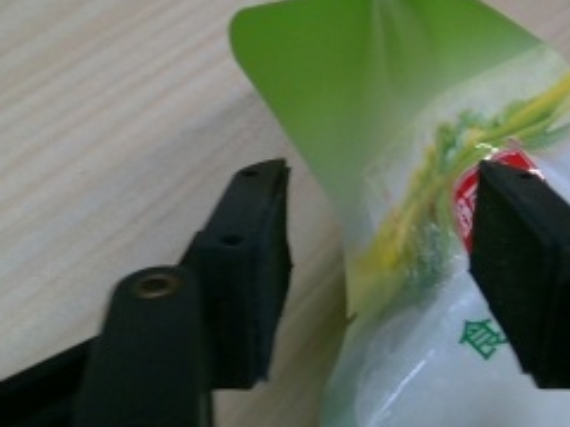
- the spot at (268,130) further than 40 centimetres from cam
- No.
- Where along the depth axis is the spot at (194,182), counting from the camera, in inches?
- It's about 6.2 inches away.
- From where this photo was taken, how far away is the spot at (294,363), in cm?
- Its depth is about 14.2 centimetres.
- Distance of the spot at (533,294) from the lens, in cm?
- It's 7.9 centimetres away.
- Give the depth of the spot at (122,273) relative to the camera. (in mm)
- 146 millimetres.
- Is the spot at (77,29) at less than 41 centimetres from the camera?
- Yes.
